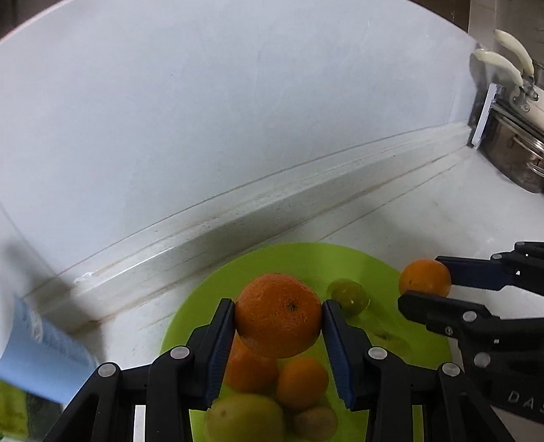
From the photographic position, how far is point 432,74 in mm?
259

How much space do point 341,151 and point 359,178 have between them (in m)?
0.045

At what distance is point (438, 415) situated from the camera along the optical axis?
0.044 metres

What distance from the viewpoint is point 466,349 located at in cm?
7.0

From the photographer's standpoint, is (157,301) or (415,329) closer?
(415,329)

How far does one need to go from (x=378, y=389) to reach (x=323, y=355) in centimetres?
12.3

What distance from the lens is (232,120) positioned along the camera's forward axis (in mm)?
178

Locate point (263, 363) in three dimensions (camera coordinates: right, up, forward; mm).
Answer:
(-6, -88, 141)

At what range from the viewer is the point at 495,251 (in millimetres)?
230

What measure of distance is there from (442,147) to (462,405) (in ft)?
1.464

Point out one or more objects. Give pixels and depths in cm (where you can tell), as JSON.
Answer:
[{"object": "green-yellow apple", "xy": [244, 427], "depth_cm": 9.9}, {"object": "green plate", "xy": [197, 321]}, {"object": "brownish fruit", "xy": [314, 421], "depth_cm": 11.4}, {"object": "small green fruit", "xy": [349, 295], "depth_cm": 17.9}]

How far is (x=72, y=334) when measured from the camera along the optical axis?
17.9 centimetres

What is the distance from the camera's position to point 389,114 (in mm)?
266

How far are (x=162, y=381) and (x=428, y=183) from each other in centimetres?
39.3

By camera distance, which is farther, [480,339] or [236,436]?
[236,436]

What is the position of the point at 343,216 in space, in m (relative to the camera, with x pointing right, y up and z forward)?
(0.081, 0.005, 0.279)

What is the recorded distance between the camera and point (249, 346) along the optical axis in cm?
10.3

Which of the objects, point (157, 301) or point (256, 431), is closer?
point (256, 431)
